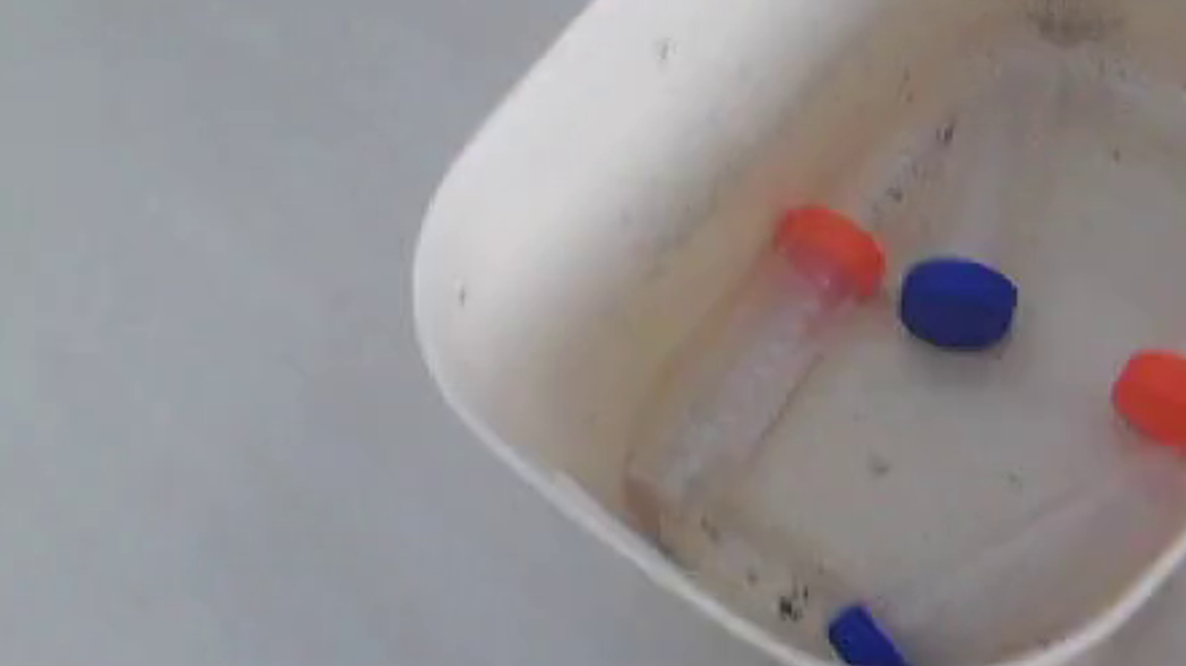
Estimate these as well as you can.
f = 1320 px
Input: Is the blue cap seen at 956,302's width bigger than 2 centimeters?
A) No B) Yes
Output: B
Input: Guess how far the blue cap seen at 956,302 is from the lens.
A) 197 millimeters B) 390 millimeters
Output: B
